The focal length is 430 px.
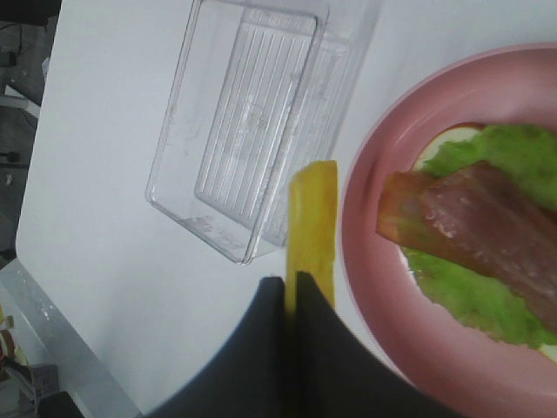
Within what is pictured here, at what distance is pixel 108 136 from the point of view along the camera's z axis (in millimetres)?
521

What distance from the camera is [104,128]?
52.7 centimetres

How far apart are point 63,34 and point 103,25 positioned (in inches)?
3.88

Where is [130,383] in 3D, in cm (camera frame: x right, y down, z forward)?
(-16.5, 21.2, 48.9)

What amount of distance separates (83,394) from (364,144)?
1.01 m

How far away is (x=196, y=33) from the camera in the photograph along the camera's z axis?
0.37m

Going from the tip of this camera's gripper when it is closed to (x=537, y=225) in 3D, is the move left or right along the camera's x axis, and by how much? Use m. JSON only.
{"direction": "right", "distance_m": 0.125}

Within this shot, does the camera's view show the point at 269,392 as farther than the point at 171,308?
No

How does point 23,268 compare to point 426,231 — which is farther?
point 23,268

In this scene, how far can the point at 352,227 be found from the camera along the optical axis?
0.29 meters

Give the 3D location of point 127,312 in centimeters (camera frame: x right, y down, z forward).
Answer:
(-17.0, 13.5, 49.3)

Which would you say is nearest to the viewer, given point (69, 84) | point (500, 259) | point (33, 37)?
point (500, 259)

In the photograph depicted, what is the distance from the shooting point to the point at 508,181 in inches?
9.14

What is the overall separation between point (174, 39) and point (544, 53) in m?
0.34

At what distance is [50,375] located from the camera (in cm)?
106.2

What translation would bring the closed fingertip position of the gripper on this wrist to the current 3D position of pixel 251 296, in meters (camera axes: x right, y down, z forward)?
(-0.028, 0.051, 0.263)

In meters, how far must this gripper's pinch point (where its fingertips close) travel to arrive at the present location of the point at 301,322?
0.03

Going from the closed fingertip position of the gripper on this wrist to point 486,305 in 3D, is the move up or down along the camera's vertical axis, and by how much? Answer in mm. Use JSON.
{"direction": "down", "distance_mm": 22}

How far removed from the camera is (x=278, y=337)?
0.09 metres

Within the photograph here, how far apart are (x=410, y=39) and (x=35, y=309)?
4.121ft

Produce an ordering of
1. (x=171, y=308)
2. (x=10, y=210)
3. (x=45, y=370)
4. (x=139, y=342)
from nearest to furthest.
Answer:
1. (x=171, y=308)
2. (x=139, y=342)
3. (x=45, y=370)
4. (x=10, y=210)

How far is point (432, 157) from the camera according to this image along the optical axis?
26.1 centimetres

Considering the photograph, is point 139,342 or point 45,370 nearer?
point 139,342

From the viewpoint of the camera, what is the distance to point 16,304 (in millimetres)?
1219

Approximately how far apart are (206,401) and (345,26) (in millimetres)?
313

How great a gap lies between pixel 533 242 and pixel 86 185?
19.50 inches

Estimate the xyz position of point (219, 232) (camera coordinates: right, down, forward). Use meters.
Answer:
(-0.048, 0.033, 0.360)
